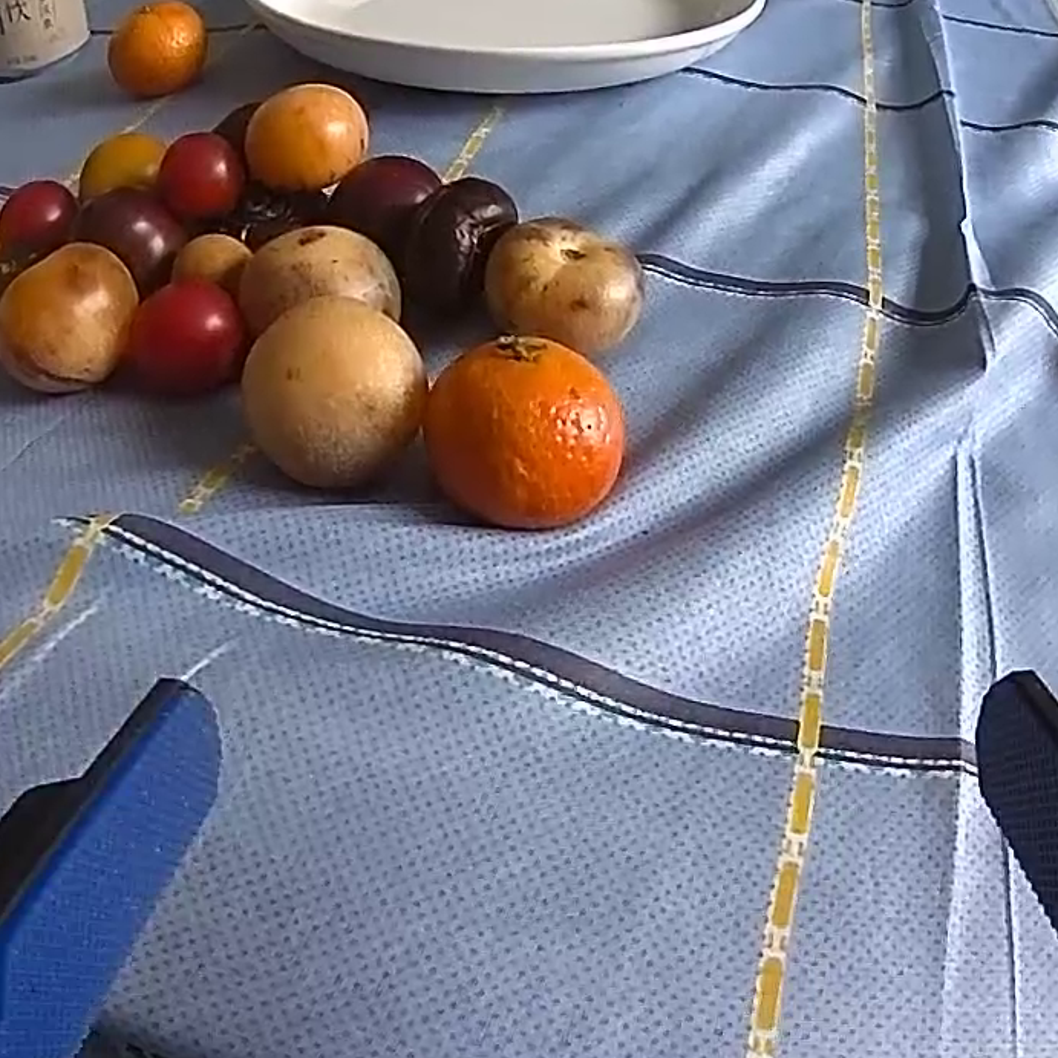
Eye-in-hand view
Query: If this shot were printed on clear film and looked at from the front, would the orange at (524, 421) appear on the right or left of the small red tomato at (184, 339)?
Result: right
Query: If this image had been mistakenly mirrored left-to-right, on which side of the orange at (524, 421) would the small red tomato at (184, 339) appear, left or right?
Result: right
